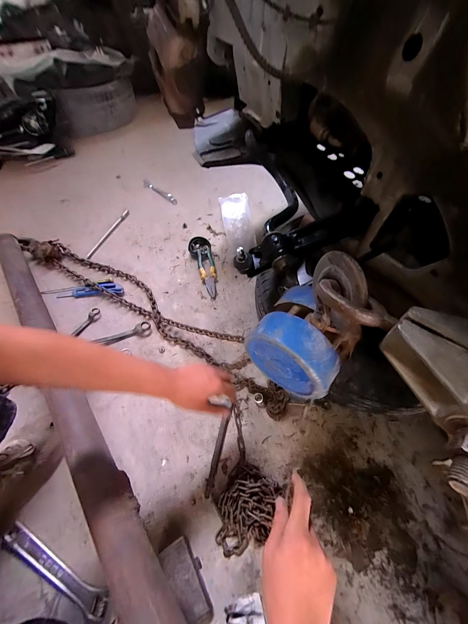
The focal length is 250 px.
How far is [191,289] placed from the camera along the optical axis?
812 mm

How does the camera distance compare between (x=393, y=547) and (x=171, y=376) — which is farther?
(x=393, y=547)

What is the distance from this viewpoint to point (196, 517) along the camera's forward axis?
493 mm

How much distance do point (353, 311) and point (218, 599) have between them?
0.57 m

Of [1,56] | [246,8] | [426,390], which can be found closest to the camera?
[426,390]

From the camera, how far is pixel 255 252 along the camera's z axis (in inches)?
20.97

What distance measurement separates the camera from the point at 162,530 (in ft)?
1.58

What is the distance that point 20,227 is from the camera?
97.8 centimetres

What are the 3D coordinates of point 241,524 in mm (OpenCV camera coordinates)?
(14, 413, 477)

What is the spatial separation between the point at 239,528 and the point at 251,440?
156mm

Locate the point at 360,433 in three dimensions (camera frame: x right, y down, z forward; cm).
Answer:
(30.1, 29.0, 58.7)

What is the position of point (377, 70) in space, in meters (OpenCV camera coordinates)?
(0.212, -0.357, 0.363)

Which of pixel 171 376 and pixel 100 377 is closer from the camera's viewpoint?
pixel 100 377

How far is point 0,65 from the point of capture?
106.8cm

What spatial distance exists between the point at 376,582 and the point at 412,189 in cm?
70.1

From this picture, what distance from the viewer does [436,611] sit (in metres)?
0.43

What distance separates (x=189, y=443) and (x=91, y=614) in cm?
29.0

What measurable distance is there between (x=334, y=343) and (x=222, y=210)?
0.85 metres

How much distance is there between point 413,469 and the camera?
55.1cm

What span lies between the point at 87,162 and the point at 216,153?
849 mm

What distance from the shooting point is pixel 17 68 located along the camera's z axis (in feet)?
3.41

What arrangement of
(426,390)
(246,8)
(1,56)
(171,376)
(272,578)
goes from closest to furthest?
(426,390) < (272,578) < (171,376) < (246,8) < (1,56)
